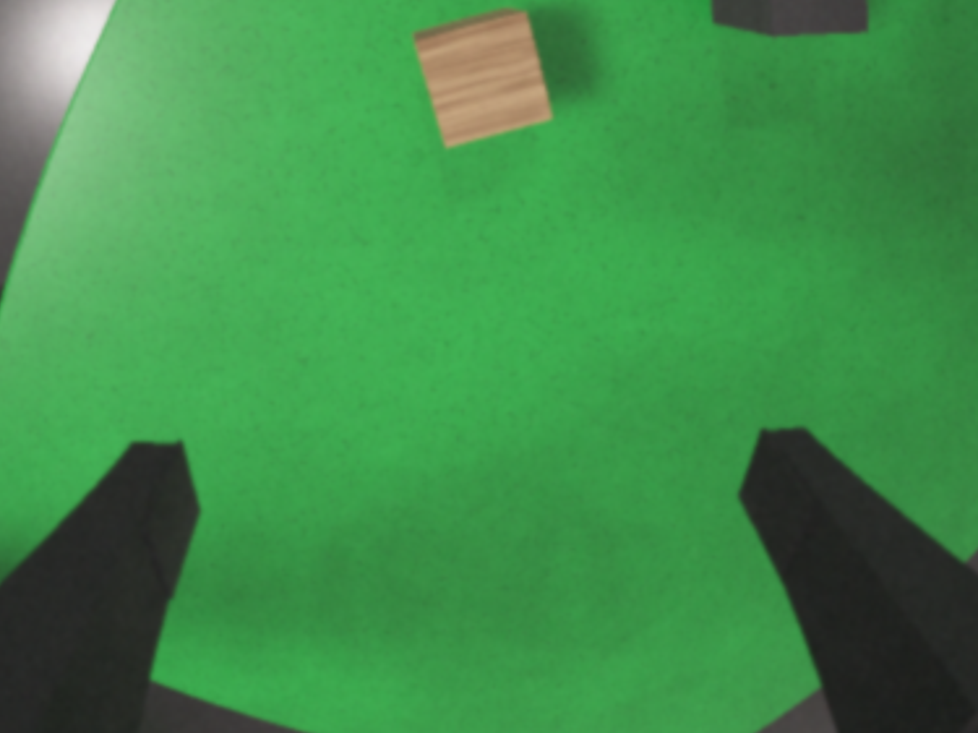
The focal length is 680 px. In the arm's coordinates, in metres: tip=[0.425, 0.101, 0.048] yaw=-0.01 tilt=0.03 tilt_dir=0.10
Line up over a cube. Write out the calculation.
Cube: at (483, 74)
Where the gripper would land: (431, 194)
Error right in the picture ≈ 0.012 m
Error up in the picture ≈ 0.042 m
Picture right, in the arm's axes = (cos(yaw), sin(yaw)) = (cos(-0.01), sin(-0.01)) = (1.000, -0.010)
Picture up, in the arm's axes = (-sin(yaw), cos(yaw)) = (0.010, 1.000)
Move = error right * picture right + error up * picture up = 0.012 * (1.000, -0.010) + 0.042 * (0.010, 1.000) = (0.012, 0.042) m
Target = tip + move = (0.425, 0.101) + (0.012, 0.042) = (0.437, 0.143) m
Length of the move = sqrt(0.012^2 + 0.042^2) = 0.044 m
Lined up before the move (within 0.02 m)? 0.044 >= 0.02, so no
